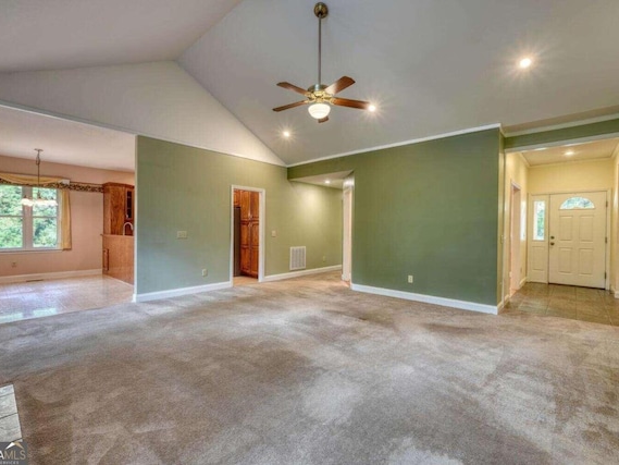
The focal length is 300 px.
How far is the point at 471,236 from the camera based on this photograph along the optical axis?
188 inches

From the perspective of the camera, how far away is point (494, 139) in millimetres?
4594

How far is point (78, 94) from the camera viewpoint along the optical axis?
431 cm

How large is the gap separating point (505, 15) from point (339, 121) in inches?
109

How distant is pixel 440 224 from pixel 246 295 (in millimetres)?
3670

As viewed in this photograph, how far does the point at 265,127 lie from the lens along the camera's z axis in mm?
6243

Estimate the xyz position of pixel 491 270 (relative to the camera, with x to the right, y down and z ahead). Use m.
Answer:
(2.73, 0.58, 4.61)

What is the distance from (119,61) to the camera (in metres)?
4.39

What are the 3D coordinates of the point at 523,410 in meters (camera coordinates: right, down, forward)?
(1.55, 1.29, 2.22)

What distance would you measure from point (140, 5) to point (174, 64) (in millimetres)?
2256

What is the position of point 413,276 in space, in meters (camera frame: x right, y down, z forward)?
(1.85, 0.77, 5.40)

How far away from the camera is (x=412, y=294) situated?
541cm

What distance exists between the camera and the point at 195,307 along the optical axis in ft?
15.8

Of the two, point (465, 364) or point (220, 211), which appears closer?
point (465, 364)

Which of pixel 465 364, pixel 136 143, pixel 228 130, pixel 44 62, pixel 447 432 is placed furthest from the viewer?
pixel 228 130

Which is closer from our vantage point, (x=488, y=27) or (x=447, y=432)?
(x=447, y=432)

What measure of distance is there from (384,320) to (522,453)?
8.13 feet

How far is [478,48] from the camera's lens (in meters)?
3.49

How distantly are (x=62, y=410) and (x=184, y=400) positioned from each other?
823 millimetres

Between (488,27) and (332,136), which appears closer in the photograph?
(488,27)

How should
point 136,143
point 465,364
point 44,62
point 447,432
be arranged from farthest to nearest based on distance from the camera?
point 136,143, point 44,62, point 465,364, point 447,432

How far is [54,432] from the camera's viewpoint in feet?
6.19

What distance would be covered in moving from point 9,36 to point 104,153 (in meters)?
3.83
